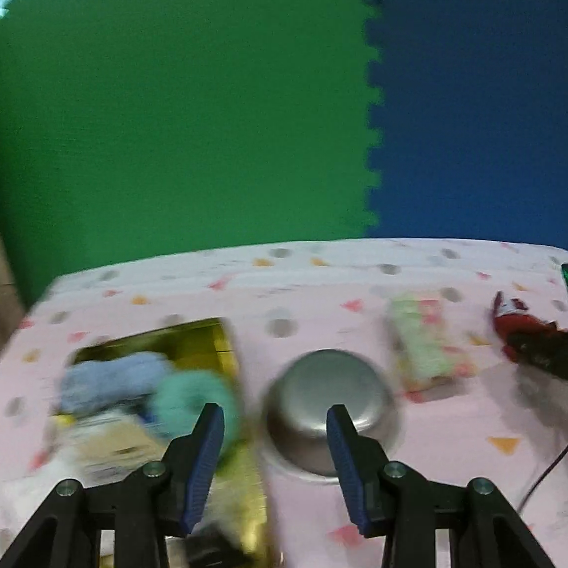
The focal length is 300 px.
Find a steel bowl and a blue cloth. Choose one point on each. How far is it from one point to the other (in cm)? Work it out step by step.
Steel bowl: pixel (321, 379), depth ≈ 24.2 cm
Blue cloth: pixel (93, 386), depth ≈ 20.6 cm
Offset in the image plane ≈ 18.0 cm
Depth offset = 24.2 - 20.6 = 3.6 cm
Total distance = √(offset in the image plane² + depth offset²) = √(18.0² + 3.6²) = 18.4 cm
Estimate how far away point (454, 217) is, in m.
0.477
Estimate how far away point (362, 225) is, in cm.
50.9
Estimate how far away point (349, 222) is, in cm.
50.5
